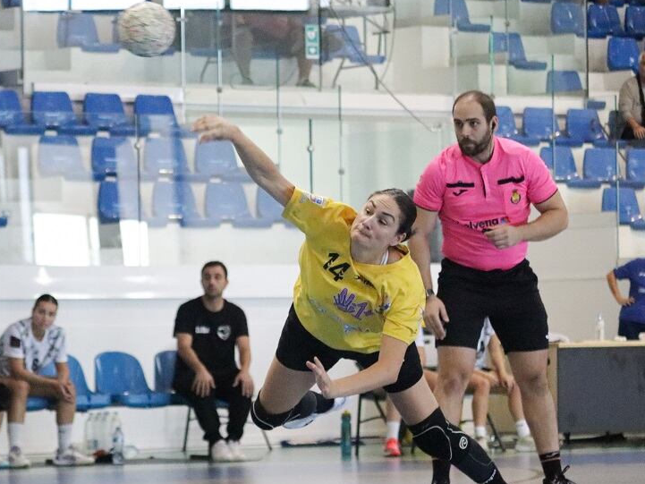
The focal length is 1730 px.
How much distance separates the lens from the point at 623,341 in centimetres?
1640

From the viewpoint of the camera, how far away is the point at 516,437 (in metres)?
16.7

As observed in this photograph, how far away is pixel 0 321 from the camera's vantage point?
15897mm

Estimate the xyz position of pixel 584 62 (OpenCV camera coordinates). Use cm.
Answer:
(340, -234, 2277)

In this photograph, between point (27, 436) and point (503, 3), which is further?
point (503, 3)

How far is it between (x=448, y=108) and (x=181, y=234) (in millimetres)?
5699

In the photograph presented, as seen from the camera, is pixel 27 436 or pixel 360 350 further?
pixel 27 436

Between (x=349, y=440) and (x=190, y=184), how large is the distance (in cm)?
291

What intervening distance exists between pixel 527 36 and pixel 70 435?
9.51 metres

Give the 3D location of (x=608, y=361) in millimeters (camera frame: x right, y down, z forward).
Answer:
(2606, 1093, 15934)

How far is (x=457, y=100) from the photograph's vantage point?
886 centimetres

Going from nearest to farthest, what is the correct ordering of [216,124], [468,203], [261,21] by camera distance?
[216,124] < [468,203] < [261,21]

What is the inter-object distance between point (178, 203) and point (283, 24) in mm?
3514

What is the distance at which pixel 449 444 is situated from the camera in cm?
713

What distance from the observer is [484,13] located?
72.0 ft

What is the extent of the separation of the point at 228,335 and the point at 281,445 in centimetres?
204

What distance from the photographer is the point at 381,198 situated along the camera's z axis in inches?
273

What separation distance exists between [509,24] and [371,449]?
7392 mm

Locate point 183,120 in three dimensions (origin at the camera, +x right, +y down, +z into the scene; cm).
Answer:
(-142, -124, 1770)

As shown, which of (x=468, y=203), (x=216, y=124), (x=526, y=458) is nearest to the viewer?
(x=216, y=124)

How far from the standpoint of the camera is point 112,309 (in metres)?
16.6

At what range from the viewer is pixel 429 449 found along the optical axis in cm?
724
